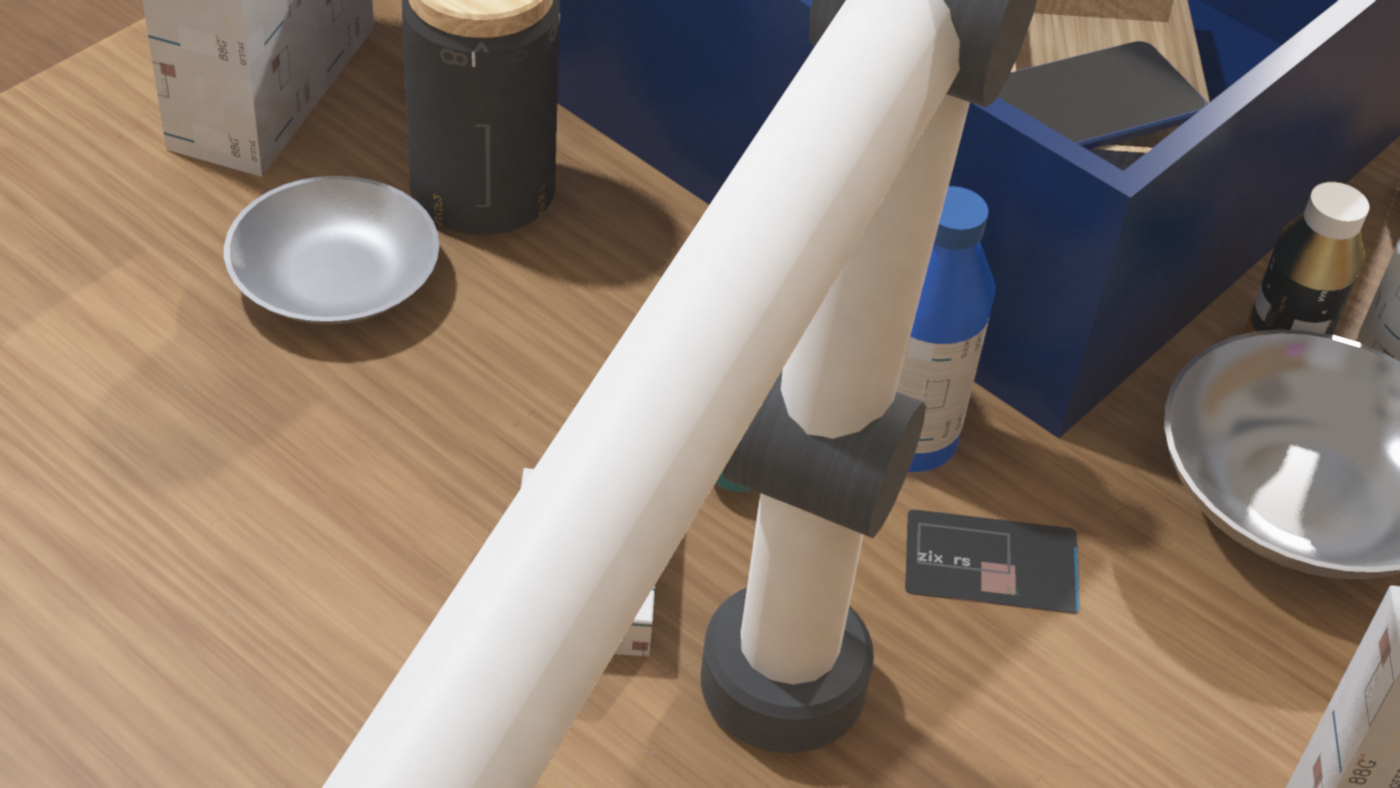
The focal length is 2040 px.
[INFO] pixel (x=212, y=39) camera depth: 111.1 cm
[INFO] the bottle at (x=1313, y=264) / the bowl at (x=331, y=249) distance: 53.1 cm
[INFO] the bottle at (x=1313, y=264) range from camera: 107.2 cm
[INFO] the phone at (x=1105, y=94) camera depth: 119.6 cm
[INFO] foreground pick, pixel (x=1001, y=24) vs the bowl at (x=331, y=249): pixel (x=1001, y=24)
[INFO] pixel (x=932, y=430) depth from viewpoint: 103.3 cm
